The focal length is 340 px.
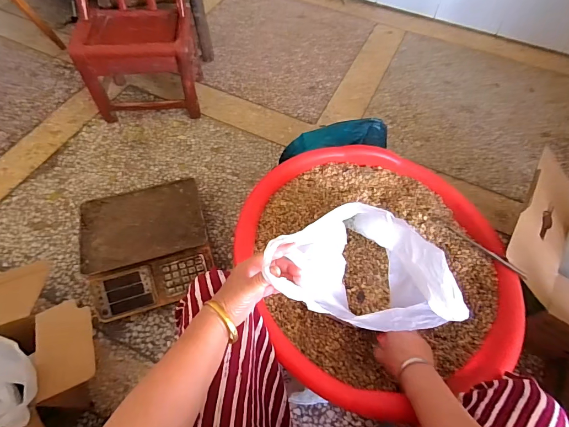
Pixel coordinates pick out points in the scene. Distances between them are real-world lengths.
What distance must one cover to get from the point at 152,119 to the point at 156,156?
7.91 inches

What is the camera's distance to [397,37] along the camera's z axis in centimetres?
175.4

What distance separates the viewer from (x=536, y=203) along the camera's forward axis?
30.31 inches

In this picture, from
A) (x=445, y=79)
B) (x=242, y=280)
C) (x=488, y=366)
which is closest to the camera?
(x=242, y=280)

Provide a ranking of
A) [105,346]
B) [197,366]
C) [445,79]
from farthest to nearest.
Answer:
1. [445,79]
2. [105,346]
3. [197,366]

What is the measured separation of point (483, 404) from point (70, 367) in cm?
73.0

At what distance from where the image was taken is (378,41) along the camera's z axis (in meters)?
1.711

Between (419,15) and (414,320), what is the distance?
1.958 meters

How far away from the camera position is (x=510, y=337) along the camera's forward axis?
0.633m

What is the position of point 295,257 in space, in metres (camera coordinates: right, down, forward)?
(0.016, 0.063, 0.492)

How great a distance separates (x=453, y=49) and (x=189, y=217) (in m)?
1.581

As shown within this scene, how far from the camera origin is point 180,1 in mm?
1133

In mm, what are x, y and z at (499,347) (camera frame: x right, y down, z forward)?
(394, 244, 624)

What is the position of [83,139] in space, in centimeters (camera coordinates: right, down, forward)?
(-77.0, -28.3, 129.1)

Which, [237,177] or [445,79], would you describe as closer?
[237,177]

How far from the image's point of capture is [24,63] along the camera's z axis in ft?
4.945

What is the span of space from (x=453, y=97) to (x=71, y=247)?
160.7 centimetres

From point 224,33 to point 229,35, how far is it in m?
0.028

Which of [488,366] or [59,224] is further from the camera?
[59,224]

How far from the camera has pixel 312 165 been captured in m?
0.824

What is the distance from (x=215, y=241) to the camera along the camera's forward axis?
1.078 meters

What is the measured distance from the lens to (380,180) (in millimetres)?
846
